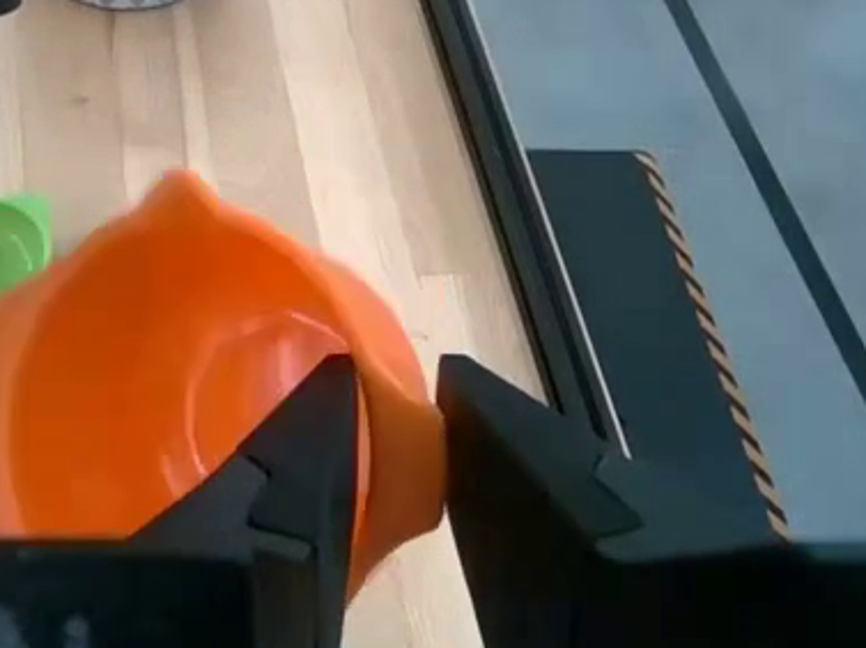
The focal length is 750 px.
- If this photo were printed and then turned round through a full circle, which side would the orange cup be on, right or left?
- Left.
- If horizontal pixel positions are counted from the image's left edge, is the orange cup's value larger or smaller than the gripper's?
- Smaller.
